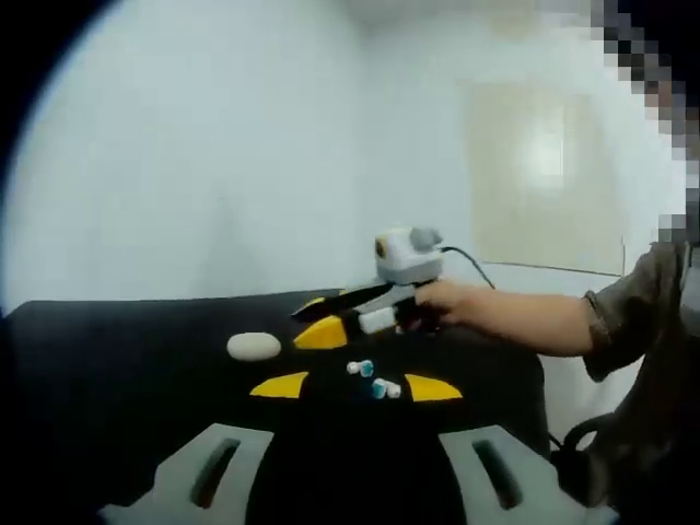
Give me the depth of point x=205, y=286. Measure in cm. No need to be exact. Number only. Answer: 52
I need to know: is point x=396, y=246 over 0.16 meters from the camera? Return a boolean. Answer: true
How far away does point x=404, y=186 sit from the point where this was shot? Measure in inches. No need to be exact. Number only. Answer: 33
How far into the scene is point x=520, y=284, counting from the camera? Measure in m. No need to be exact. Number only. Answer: 0.61
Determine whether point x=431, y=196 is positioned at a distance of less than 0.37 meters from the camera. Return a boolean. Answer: false
